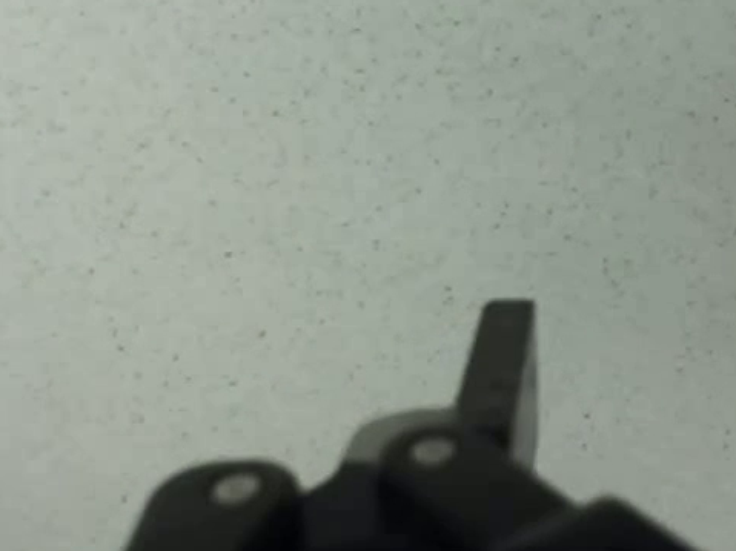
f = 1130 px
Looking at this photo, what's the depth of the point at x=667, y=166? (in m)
That's 0.358 m.
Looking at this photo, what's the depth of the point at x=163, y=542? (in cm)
The point at x=163, y=542 sits about 10.9 cm away.
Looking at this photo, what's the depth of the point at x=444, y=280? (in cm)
Roughly 40.4 cm.
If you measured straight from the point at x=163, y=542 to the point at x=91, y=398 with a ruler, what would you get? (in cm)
Close to 37.5 cm.
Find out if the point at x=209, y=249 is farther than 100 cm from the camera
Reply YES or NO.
NO
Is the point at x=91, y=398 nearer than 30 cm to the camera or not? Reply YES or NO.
NO
